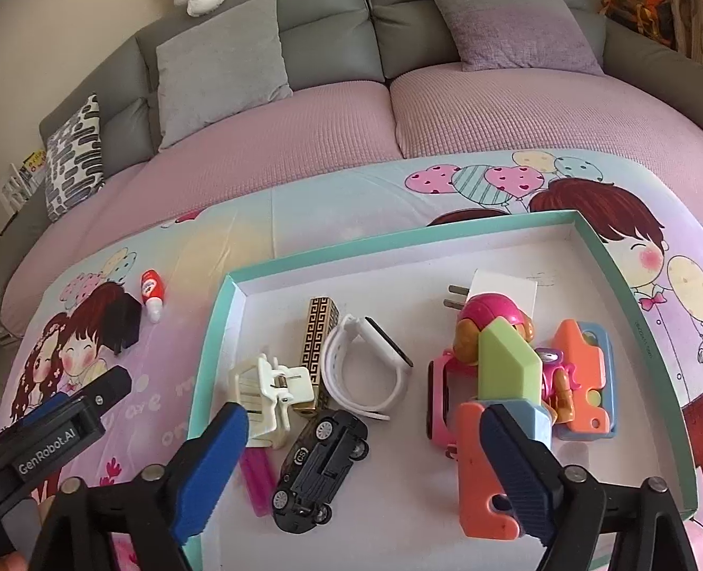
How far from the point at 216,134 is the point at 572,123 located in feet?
2.34

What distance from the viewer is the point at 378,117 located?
54.1 centimetres

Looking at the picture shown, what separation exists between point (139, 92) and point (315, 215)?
43.76 inches

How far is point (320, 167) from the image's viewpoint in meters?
0.44

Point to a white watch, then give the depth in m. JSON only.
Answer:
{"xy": [371, 366], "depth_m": 0.203}

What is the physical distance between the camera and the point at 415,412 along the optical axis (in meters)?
0.18

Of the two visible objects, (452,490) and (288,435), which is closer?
(452,490)

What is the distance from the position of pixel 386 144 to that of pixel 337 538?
0.49 meters

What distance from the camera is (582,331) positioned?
0.16 meters

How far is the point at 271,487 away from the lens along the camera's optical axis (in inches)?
6.34

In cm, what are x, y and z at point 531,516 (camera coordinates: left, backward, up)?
(-4.5, -5.6, -5.6)

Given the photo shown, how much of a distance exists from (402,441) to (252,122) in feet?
2.27

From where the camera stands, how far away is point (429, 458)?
0.16 metres

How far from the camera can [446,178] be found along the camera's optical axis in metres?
0.32

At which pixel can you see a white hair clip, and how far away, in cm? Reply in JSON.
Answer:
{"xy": [271, 398], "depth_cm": 16.0}

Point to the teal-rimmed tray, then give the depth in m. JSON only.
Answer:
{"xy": [584, 273], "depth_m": 0.201}

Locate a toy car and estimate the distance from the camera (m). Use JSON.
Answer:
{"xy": [321, 464], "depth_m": 0.147}

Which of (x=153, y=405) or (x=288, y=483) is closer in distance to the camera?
(x=288, y=483)

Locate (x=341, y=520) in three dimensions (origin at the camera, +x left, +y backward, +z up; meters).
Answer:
(0.006, -0.145, -0.129)

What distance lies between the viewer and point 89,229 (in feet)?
1.99

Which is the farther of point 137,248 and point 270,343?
point 137,248
